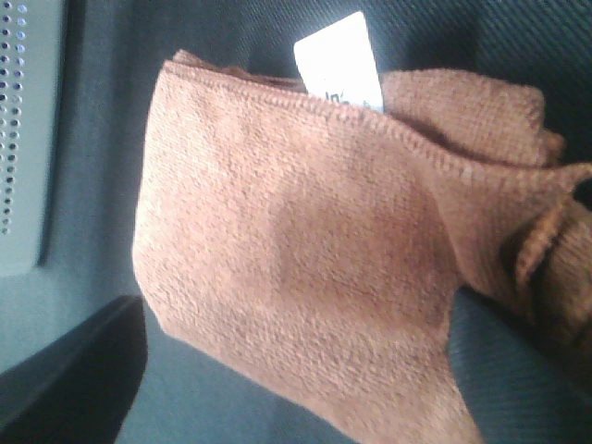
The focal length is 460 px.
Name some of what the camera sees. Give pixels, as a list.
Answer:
- towel (305,251)

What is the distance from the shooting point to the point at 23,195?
1.476ft

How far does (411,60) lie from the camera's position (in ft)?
0.53

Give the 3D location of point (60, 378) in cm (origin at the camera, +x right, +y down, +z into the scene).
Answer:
(-4.0, 2.9, 7.9)

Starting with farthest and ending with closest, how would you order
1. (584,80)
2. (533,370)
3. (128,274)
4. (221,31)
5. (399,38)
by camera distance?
(128,274), (221,31), (399,38), (584,80), (533,370)

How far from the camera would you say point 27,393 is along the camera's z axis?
74 mm

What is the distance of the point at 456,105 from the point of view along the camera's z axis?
0.399 feet

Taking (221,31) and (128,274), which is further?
(128,274)

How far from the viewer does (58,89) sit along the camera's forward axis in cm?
43.2

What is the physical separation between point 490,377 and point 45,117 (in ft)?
1.47

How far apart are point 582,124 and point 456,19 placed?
2.03 inches

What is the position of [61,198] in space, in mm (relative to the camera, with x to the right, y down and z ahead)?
(-215, -7, 427)

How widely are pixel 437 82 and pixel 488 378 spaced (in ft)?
0.25

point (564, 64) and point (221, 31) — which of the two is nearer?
point (564, 64)

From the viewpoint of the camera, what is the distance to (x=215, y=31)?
0.25m

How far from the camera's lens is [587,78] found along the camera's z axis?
0.12 meters

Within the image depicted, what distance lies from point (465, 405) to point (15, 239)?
46.9cm

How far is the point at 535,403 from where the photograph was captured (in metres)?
0.08
